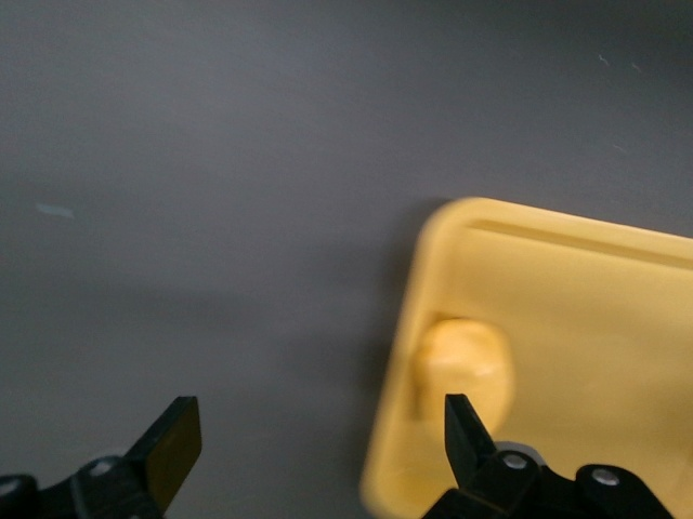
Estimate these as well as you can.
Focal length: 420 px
1. What is the distance between the camera and the tray at <584, 314>? Tell me briefly.
Depth: 31.8 centimetres.
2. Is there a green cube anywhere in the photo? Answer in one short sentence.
No, there is no green cube in the photo.
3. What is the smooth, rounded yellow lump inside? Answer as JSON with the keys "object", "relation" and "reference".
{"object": "rounded yellow lump", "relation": "in", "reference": "yellow tray"}
4. Let me know the depth of the spot at <465, 363>. Tell me briefly.
Looks like 29.0 centimetres.
5. How far from the spot at <465, 363> is the tray at <584, 314>? Tell me briefly.
Straight line: 10.8 centimetres.
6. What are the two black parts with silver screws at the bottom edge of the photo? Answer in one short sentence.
They are the fingers of a gripper.
